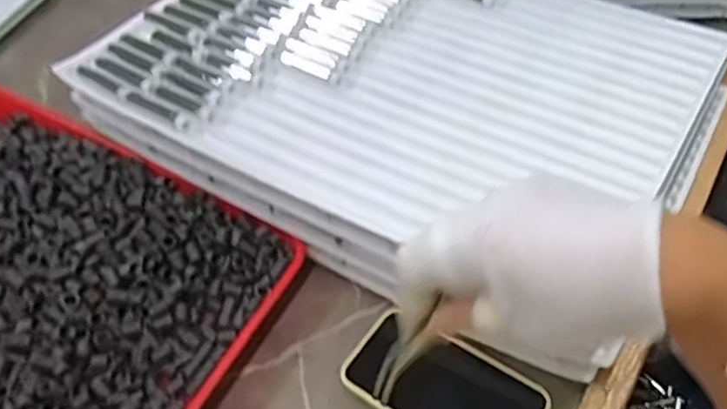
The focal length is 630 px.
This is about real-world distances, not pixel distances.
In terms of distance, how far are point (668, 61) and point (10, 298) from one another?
0.559 meters

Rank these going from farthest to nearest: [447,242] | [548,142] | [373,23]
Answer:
[373,23], [548,142], [447,242]

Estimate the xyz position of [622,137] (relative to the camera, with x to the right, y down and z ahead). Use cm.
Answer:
(20.5, -5.3, 47.0)

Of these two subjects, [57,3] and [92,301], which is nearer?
[92,301]

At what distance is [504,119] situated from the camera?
0.499 meters

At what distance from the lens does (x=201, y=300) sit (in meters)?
0.539

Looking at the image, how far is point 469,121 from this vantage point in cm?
50.6

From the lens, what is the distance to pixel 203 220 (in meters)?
0.556

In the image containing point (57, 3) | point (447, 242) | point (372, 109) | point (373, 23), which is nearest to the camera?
point (447, 242)

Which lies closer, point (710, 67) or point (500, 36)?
point (710, 67)

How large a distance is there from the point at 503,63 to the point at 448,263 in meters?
0.330

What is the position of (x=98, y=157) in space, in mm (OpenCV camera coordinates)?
(-225, -39, 600)

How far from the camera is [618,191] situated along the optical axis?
43.3cm

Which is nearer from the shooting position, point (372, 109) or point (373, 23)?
point (372, 109)

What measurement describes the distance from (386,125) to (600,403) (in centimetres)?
27.0

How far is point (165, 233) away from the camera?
550 mm

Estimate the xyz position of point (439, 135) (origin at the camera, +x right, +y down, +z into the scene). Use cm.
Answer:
(6.2, -5.5, 50.1)

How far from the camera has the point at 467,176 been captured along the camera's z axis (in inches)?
18.26

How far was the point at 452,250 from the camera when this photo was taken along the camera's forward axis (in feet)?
0.847

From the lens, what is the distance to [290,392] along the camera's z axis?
1.626 feet

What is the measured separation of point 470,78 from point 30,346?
1.284ft

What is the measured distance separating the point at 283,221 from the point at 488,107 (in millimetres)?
191

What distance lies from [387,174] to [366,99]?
0.091m
